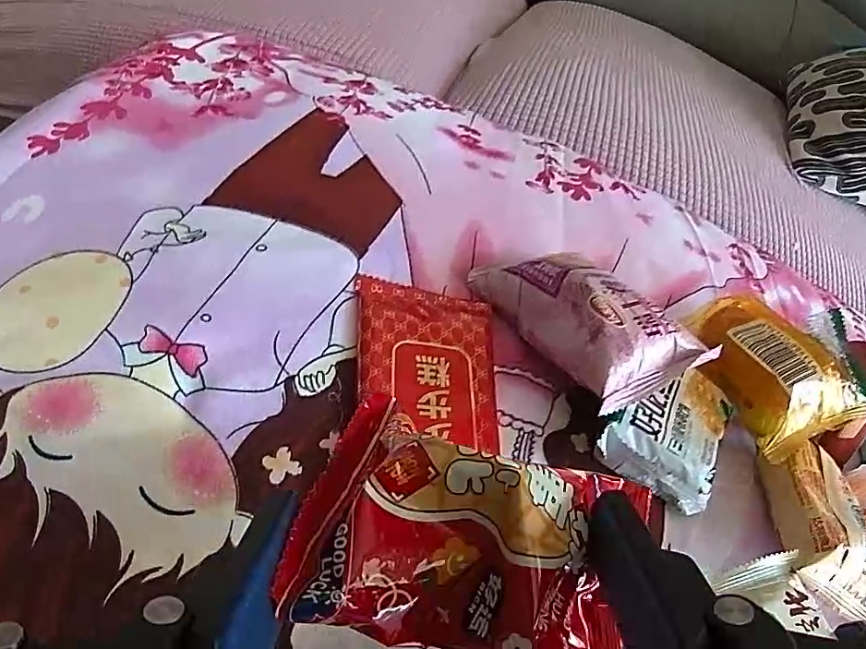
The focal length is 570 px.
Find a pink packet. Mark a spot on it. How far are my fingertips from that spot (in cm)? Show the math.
Where the fingertips would meet: at (441, 503), depth ≈ 13.1 cm
Pink packet: at (571, 309), depth ≈ 22.3 cm
Forward = object depth − fingertip depth = 22.3 − 13.1 = 9.2 cm
Right of the fingertips ≈ 5.2 cm
Down from the fingertips ≈ -5.3 cm
Straight-line distance = √(forward² + right² + down²) = √(9.2² + 5.2² + (-5.3)²) = 11.8 cm
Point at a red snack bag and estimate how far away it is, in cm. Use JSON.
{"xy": [422, 538], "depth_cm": 10.6}
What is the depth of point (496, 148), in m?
0.35
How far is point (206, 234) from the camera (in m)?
0.23
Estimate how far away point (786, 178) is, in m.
0.47
